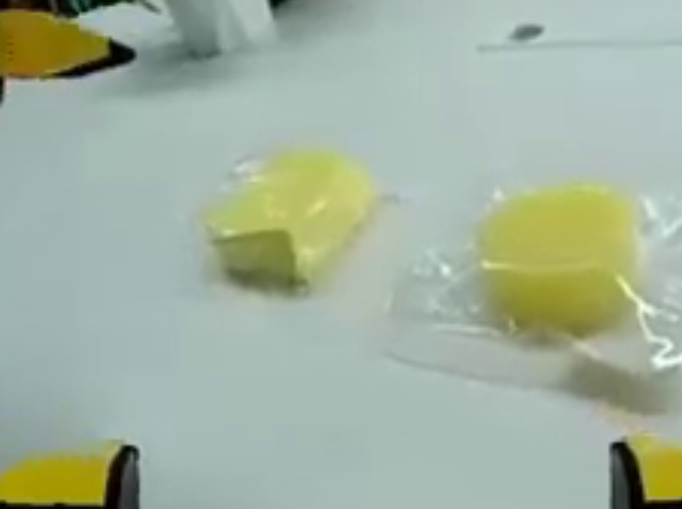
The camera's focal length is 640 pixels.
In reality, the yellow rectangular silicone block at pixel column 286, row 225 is 10.4 cm wide.
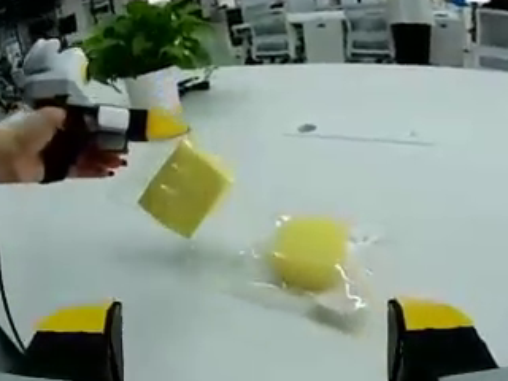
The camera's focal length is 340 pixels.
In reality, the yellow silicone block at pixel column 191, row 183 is 6.8 cm wide.
